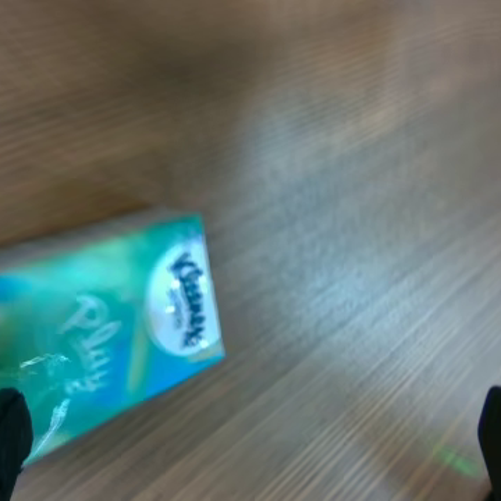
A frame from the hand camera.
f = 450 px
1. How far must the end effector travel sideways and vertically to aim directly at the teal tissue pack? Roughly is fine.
46 mm to the left; 7 mm up
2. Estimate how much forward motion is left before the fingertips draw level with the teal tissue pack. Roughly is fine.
24 mm
